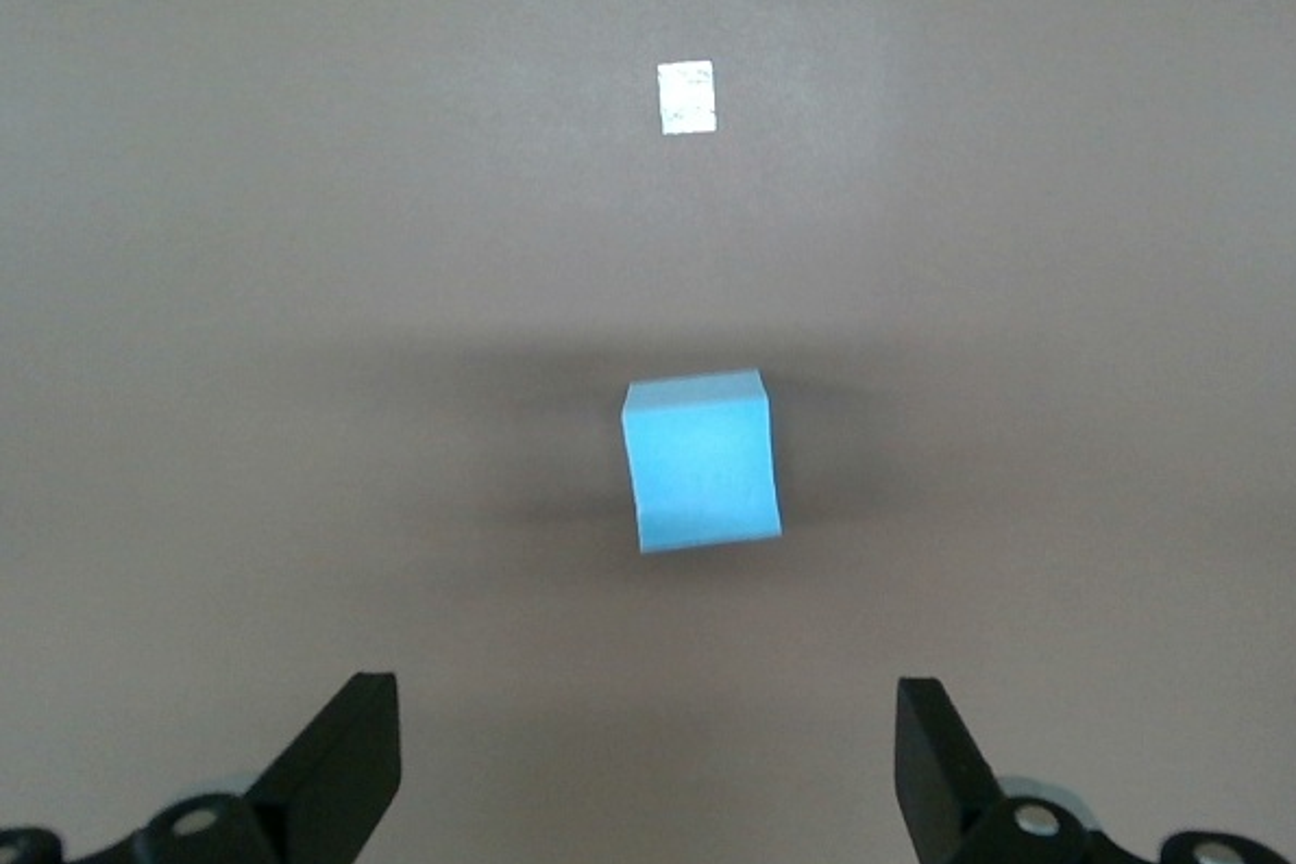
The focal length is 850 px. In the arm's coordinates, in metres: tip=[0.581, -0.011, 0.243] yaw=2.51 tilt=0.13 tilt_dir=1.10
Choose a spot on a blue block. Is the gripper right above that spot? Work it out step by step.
Blue block: pixel (693, 429)
Where the gripper would land: (668, 427)
Gap right in the picture ≈ 0.011 m
Gap up in the picture ≈ -0.002 m
Picture right, in the arm's axes = (cos(yaw), sin(yaw)) = (cos(2.51), sin(2.51)) = (-0.807, 0.590)
Picture up, in the arm's axes = (-sin(yaw), cos(yaw)) = (-0.590, -0.807)
Move = gap right · picture right + gap up · picture up = 0.011 · (-0.807, 0.590) + (-0.002) · (-0.590, -0.807) = (-0.008, 0.008) m
Target = tip + move = (0.581, -0.011) + (-0.008, 0.008) = (0.573, -0.003) m
Distance to move = √((-0.008)² + 0.008²) = 0.011 m
Lined up (within 0.02 m)? 0.011 < 0.02, so yes
